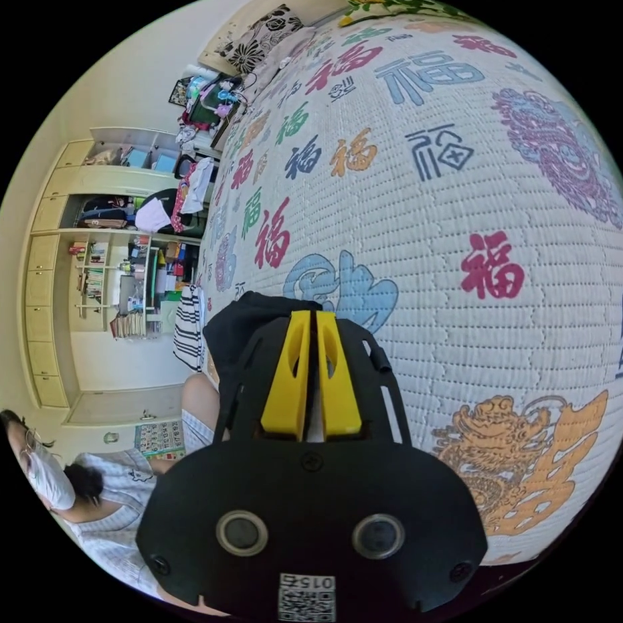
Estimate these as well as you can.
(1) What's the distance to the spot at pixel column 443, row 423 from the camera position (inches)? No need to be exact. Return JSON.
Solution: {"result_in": 4}
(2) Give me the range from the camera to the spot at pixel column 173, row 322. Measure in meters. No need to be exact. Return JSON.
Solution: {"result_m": 1.79}
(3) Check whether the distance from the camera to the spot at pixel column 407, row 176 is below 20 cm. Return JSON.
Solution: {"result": true}
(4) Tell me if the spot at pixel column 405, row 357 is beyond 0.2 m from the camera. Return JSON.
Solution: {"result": false}
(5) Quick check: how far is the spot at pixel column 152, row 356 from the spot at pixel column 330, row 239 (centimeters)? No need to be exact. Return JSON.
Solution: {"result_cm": 262}
